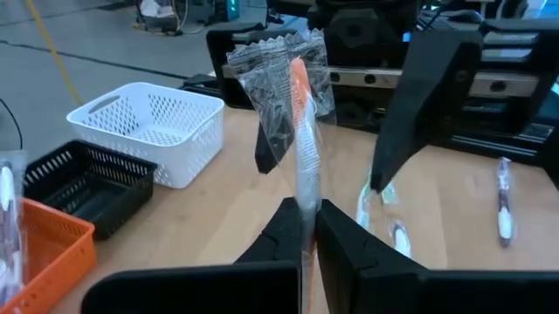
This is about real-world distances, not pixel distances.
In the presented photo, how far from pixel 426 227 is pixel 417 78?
316 mm

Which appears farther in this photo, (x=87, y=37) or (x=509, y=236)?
(x=87, y=37)

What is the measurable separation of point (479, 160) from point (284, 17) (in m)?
0.886

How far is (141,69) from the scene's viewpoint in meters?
2.957

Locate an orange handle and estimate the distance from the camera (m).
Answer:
(301, 131), 0.096 m

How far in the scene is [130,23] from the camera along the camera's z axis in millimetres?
4322

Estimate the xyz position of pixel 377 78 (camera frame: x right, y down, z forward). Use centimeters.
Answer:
(5.4, -4.7, 16.0)

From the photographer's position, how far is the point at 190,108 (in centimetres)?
49.0

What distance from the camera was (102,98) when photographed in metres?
0.443

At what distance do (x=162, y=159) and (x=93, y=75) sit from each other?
3105 millimetres

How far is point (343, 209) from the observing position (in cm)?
39.7

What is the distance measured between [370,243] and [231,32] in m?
0.151

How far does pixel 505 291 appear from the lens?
0.035 m

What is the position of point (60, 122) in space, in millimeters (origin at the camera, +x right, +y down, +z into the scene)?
(-1643, -277, 2079)

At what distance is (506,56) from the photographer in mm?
139

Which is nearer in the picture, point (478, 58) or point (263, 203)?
point (478, 58)

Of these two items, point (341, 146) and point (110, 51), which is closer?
point (341, 146)

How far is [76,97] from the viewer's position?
7.772 feet
